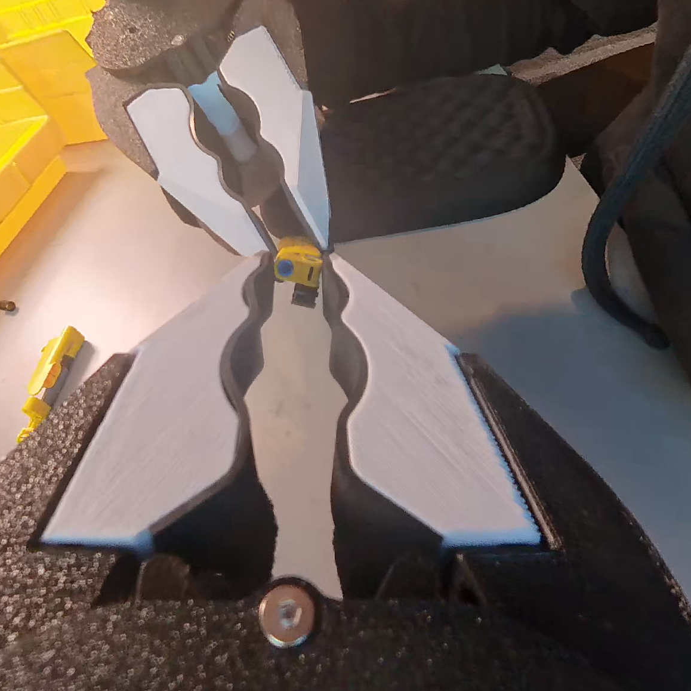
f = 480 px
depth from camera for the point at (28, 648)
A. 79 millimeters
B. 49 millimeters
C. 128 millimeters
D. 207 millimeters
B
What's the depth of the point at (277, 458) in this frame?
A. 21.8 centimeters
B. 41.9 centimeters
A
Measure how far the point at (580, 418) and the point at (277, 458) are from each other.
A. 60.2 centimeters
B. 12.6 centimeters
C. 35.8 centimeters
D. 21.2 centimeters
B
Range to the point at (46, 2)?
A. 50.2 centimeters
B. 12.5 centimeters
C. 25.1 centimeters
A
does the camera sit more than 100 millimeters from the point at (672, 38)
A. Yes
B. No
A
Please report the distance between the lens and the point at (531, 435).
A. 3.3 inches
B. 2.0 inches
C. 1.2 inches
A
